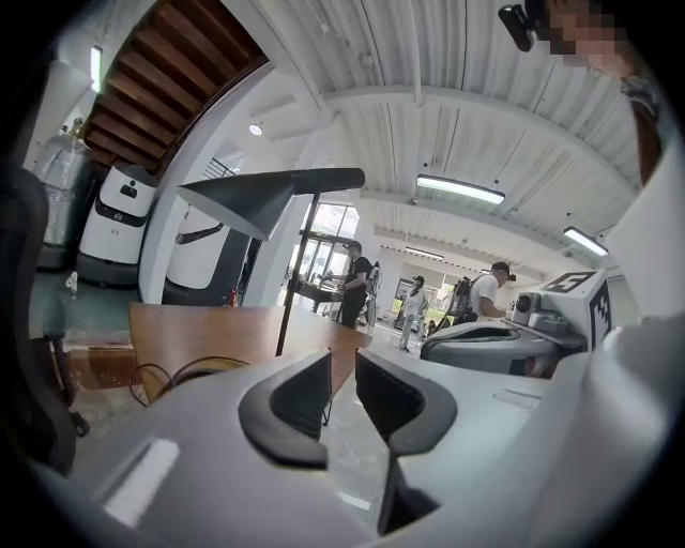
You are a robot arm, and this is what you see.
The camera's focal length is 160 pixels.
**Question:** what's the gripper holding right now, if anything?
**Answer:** nothing, it's empty

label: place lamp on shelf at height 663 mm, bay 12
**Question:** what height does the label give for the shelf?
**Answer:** the label gives a shelf height of 663 mm.

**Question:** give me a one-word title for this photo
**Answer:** workshop

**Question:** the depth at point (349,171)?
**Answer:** 1.0 ft

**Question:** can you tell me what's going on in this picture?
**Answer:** it's a fisheye view past two dark gripper jaws into a bright indoor space with a desk lamp, a wooden tabletop, some white and black machines and a few people in the background.

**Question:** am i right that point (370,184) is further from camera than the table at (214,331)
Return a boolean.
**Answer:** true

